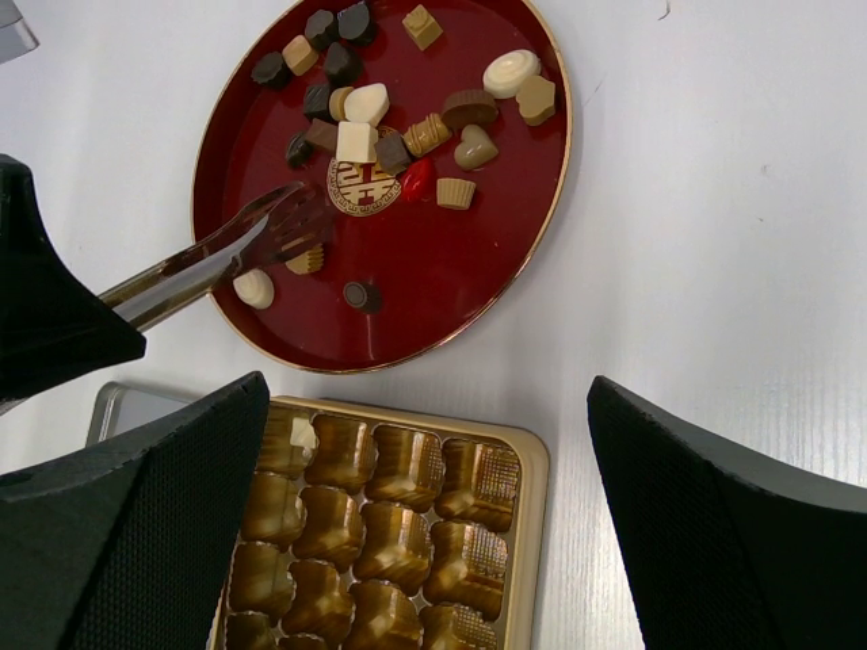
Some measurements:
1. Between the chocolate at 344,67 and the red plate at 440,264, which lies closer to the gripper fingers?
red plate
